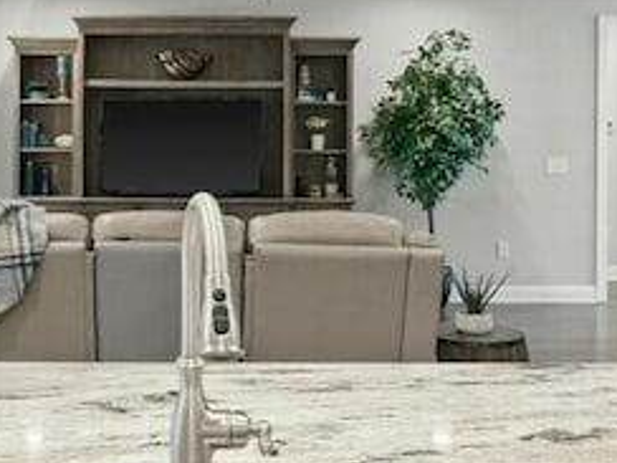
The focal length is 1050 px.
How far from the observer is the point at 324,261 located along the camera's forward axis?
3.97 metres

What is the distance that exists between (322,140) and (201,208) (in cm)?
684

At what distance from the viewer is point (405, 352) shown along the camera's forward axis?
163 inches

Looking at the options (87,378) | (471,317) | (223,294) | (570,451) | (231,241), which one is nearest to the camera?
(223,294)

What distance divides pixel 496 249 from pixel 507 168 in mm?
629

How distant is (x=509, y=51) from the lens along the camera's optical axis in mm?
8247

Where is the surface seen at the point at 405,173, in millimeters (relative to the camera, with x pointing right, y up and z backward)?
(697, 432, -7785)

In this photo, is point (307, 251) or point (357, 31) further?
point (357, 31)

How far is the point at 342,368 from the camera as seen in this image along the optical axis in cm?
187

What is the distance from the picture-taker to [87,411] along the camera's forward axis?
1.54 meters

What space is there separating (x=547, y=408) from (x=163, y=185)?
624cm

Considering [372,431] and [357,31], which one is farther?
[357,31]

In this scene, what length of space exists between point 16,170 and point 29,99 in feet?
1.81

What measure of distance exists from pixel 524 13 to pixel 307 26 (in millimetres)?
1684

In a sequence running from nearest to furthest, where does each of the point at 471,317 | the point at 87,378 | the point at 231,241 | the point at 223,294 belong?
the point at 223,294, the point at 87,378, the point at 231,241, the point at 471,317

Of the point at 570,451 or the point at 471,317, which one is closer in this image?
the point at 570,451

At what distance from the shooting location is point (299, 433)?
146 centimetres

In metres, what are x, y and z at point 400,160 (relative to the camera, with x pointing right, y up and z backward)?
(0.65, 0.52, -7.68)

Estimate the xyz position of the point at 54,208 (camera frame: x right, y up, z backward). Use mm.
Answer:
(-1837, 161, -7452)

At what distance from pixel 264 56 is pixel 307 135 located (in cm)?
69

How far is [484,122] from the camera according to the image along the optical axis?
7.74 m

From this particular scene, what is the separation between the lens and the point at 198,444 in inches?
47.5

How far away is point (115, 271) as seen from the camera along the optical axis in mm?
3912
